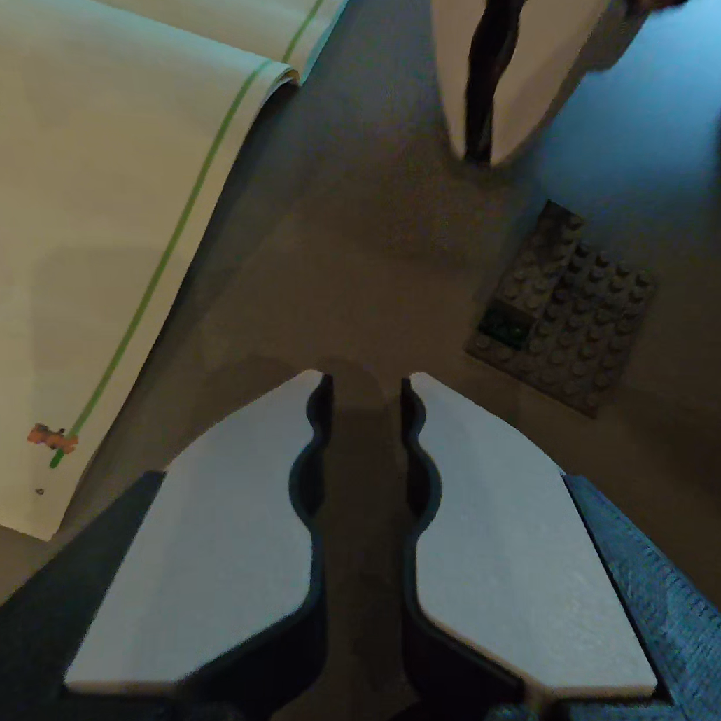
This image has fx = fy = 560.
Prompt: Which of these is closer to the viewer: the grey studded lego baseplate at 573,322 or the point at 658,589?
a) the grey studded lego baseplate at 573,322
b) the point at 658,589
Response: b

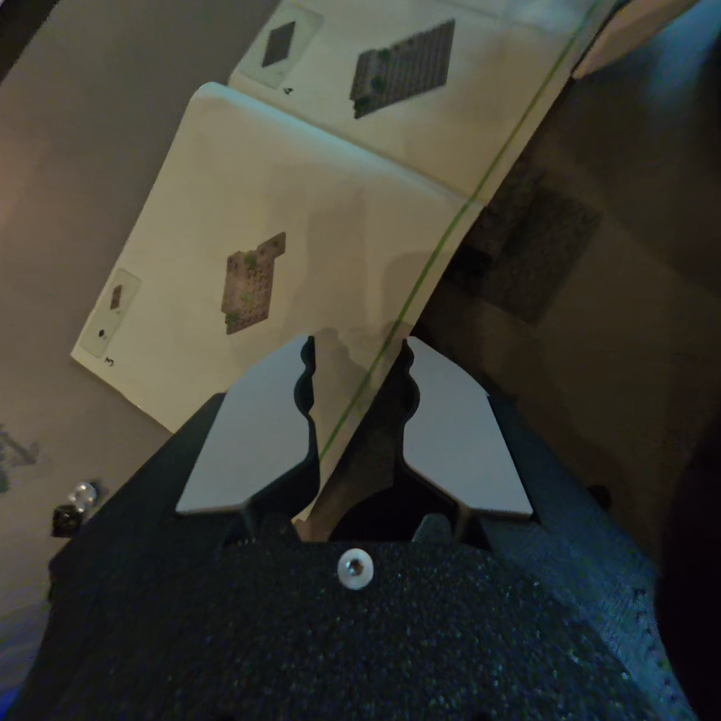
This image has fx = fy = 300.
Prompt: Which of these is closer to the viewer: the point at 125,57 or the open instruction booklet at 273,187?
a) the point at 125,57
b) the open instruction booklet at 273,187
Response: b

